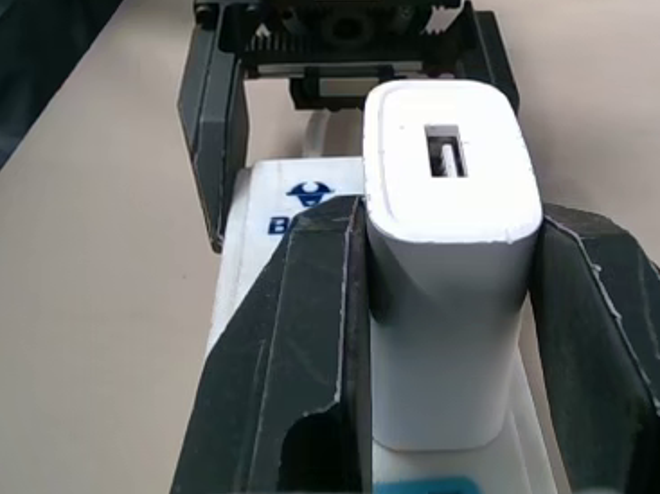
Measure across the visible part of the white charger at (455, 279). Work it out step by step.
True size ≈ 5.7 cm
Endpoints: (446, 79), (464, 450)
Apparent size = sqrt((464 - 446)^2 + (450 - 79)^2) = 371 px
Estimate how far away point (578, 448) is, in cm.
7.6
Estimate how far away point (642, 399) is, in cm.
6.1
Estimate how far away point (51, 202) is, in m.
0.212
